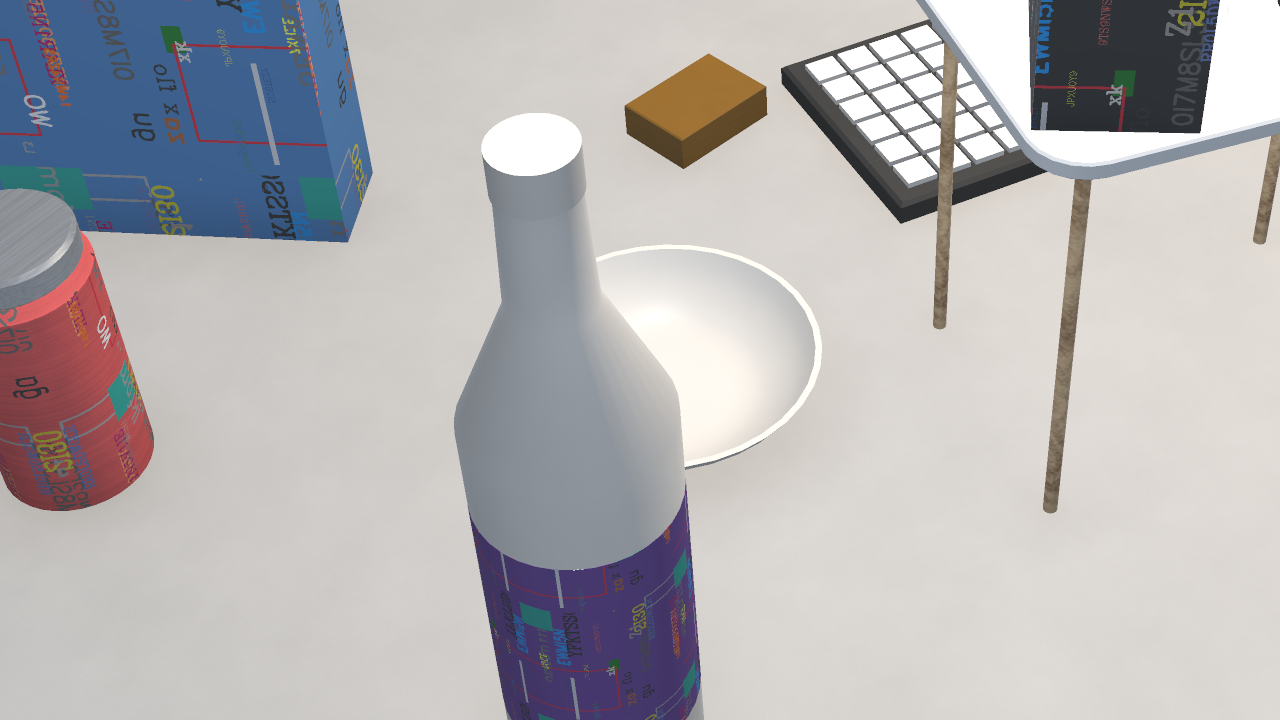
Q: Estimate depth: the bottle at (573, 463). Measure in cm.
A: Roughly 68.3 centimeters
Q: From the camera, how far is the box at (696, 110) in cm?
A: Roughly 109.6 centimeters
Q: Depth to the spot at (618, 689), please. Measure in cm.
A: Roughly 76.0 centimeters
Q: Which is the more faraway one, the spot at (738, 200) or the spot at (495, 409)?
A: The spot at (738, 200)
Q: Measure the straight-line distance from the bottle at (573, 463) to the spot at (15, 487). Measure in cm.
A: Roughly 36.5 centimeters
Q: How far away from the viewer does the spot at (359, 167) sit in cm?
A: Roughly 108.3 centimeters
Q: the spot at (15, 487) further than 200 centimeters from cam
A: No
